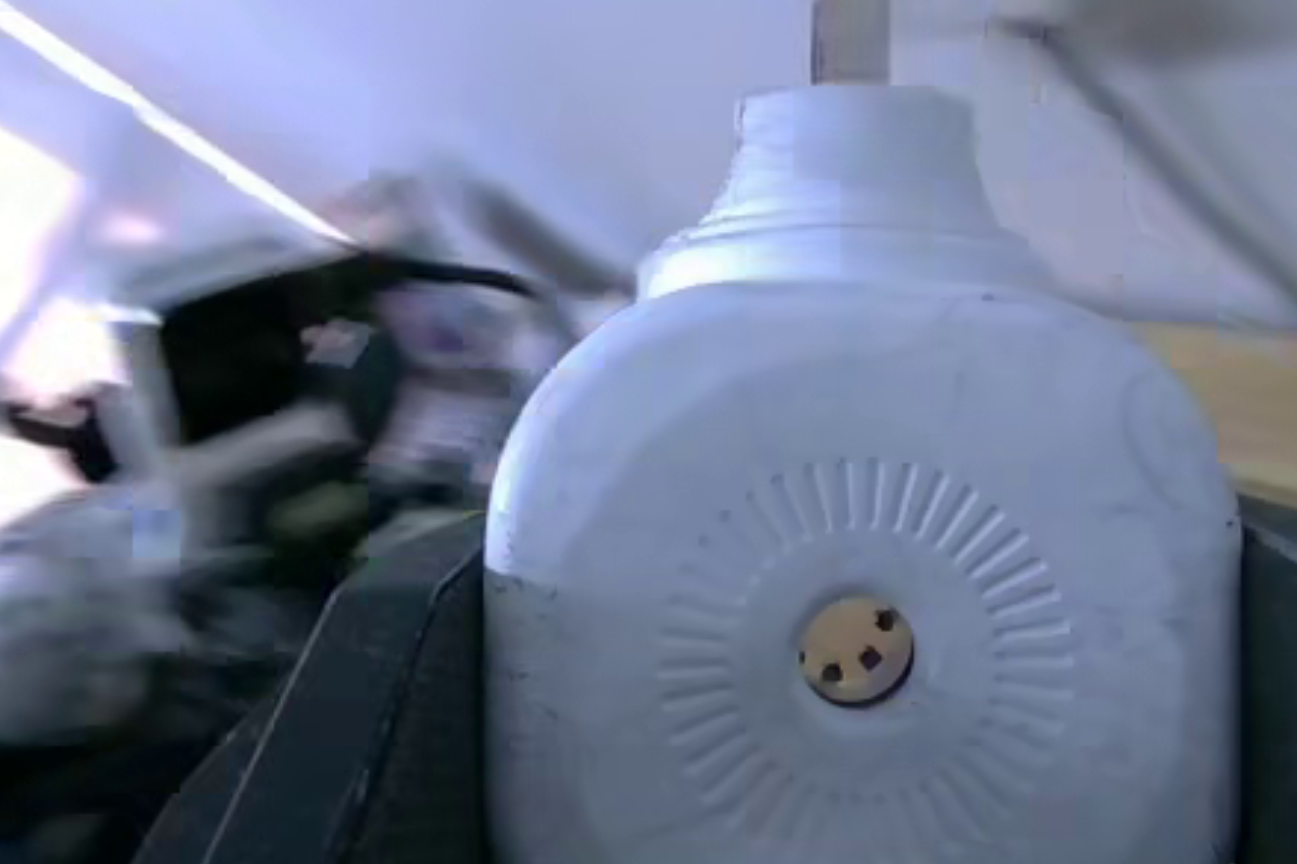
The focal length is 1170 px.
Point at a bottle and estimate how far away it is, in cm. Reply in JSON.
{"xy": [859, 547], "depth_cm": 8.2}
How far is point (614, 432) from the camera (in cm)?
8.3
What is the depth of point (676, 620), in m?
0.081
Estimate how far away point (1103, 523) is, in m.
0.082
